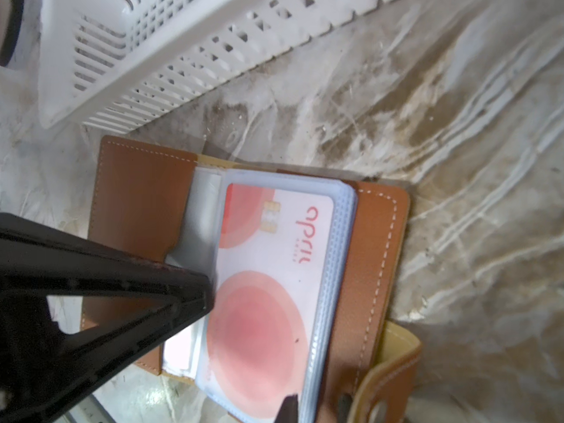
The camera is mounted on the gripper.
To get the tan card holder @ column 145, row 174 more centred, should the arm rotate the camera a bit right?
no

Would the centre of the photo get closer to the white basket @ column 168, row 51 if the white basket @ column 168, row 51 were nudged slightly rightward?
yes

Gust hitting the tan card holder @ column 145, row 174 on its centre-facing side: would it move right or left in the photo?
left

